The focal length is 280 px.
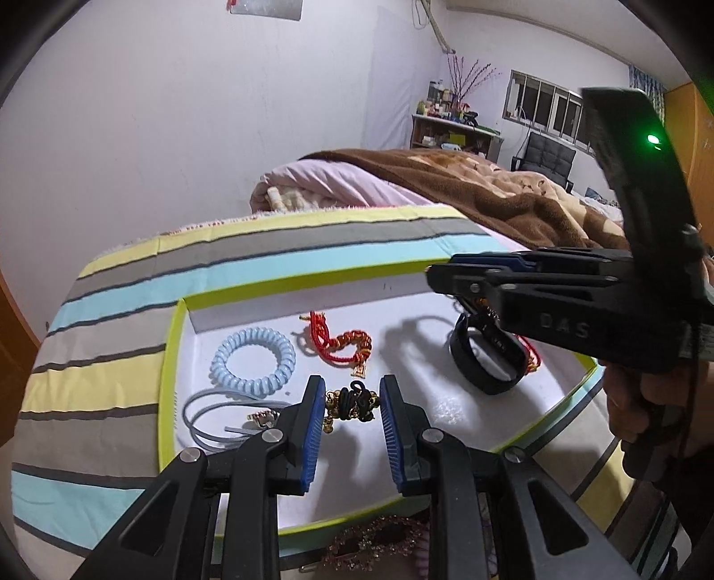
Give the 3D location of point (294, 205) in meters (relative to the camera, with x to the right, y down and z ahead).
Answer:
(-0.134, -0.240, 0.574)

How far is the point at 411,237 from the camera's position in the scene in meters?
0.33

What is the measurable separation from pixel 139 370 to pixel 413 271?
0.23 meters

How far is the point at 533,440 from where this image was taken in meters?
0.14

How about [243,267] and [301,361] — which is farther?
[243,267]

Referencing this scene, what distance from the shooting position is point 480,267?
13.6 centimetres

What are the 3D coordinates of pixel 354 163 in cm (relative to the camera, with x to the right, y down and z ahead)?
(0.0, -35.3, 58.8)

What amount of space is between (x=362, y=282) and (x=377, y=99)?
194.2 centimetres

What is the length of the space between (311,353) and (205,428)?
85 mm

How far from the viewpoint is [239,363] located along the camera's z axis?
16.7 centimetres

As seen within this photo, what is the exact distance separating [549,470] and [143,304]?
350mm

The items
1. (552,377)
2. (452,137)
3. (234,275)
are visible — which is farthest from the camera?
(452,137)

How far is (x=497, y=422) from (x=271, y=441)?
0.472 feet

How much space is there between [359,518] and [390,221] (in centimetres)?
34.0

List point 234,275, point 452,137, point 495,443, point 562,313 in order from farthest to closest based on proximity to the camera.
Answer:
point 452,137 → point 234,275 → point 495,443 → point 562,313

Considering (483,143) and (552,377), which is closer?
(552,377)

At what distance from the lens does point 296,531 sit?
2.99 inches

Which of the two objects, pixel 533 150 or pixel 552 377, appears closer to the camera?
pixel 552 377

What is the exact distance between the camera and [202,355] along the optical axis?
0.17 metres

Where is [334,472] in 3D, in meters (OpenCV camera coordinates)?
(-0.010, 0.083, 0.124)

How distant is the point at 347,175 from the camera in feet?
1.76

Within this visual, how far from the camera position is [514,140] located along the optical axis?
179.8 cm

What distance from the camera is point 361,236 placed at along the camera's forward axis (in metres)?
0.31
